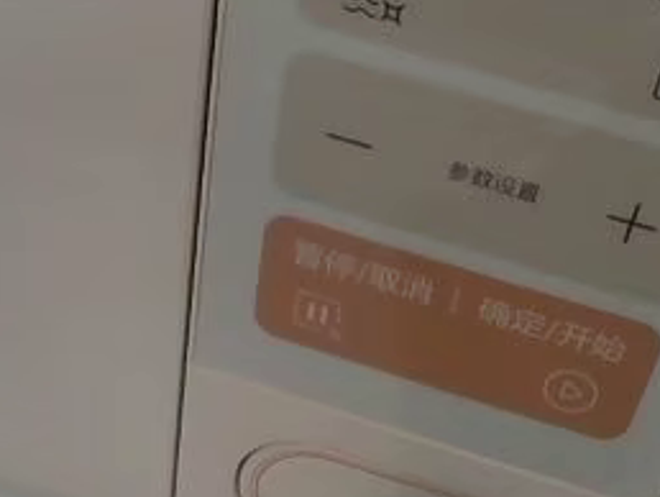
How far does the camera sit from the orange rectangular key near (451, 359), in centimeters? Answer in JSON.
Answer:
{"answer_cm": 15.0}
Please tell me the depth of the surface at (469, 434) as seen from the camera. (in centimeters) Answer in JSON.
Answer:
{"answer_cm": 15.7}
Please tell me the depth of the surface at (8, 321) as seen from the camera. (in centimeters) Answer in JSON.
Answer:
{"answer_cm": 17.7}
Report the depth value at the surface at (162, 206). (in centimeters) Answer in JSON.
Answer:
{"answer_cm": 15.2}
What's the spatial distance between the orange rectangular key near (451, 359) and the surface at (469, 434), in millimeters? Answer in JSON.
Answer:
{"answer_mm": 15}
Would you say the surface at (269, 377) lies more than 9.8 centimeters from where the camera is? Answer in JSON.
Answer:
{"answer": true}
